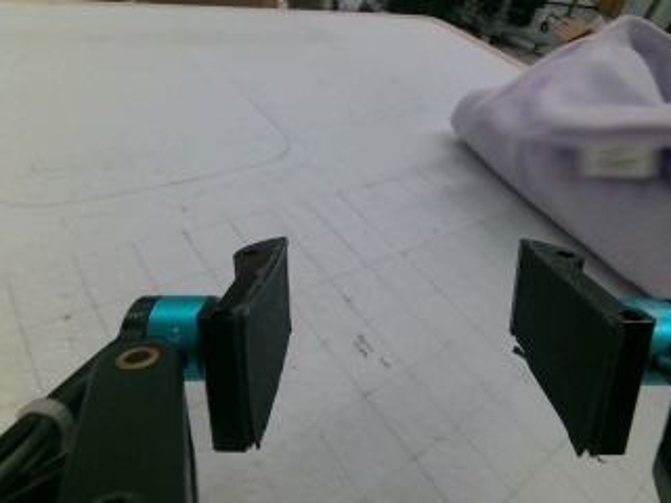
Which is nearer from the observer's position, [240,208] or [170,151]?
[240,208]

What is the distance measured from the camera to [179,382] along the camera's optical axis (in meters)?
0.062

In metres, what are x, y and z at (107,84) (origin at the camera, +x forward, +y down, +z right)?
(0.261, -0.094, -0.127)

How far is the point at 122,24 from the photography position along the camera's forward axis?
0.329 m

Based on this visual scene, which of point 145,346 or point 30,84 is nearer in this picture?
point 145,346

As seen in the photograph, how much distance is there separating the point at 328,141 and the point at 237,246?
0.347 feet

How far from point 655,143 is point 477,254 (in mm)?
93

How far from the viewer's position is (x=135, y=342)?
71mm

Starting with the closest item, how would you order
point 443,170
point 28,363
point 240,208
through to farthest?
point 28,363
point 240,208
point 443,170

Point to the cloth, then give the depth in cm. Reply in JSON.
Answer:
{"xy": [638, 158], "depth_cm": 20.6}

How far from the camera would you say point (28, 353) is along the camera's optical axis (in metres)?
0.135

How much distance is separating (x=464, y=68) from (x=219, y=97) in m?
0.261

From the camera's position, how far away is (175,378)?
6.3 cm

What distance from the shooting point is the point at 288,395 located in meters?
0.141

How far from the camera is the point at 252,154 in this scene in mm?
239

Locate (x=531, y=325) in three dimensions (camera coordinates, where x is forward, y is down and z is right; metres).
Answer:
(0.093, 0.016, 0.041)

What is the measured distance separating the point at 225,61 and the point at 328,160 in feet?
0.421

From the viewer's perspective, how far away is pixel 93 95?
0.249m
